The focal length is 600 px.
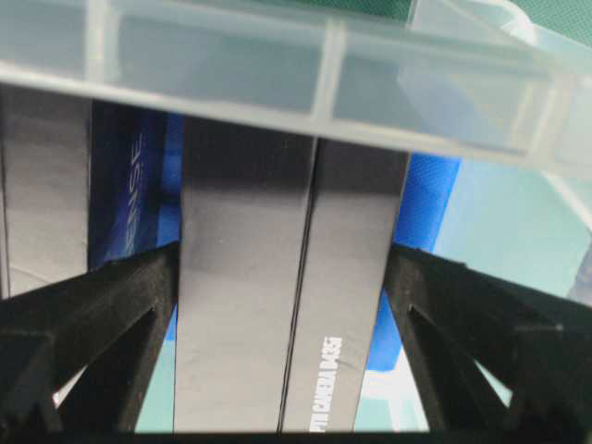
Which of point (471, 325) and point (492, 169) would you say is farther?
point (492, 169)

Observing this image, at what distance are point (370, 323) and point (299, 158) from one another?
0.05 meters

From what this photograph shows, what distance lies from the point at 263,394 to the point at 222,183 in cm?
6.3

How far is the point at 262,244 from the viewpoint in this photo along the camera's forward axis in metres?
0.15

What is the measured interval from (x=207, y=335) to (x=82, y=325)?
5.9 centimetres

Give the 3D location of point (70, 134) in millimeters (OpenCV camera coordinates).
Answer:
(-50, -22, 137)

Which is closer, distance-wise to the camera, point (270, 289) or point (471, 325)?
point (471, 325)

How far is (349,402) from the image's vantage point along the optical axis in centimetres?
16.8

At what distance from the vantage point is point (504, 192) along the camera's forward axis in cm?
18.1

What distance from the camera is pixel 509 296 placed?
0.346ft

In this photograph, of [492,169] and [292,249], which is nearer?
[292,249]

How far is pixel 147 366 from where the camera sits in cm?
13.8

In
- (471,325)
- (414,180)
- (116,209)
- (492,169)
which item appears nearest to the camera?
(471,325)

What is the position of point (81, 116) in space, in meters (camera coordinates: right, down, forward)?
(-0.047, -0.026, 0.135)

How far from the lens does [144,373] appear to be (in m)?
0.14

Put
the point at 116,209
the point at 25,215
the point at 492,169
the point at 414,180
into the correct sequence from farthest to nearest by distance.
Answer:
the point at 414,180 > the point at 492,169 > the point at 116,209 > the point at 25,215

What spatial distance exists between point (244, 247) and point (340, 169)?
0.03m

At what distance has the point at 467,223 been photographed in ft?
0.68

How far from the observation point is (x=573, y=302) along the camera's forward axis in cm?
10.2

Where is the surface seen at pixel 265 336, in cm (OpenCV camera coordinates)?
(-0.7, 2.8, 15.8)

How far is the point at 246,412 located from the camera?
0.557 feet

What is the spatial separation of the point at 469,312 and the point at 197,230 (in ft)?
0.22

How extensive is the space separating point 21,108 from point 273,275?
69 mm
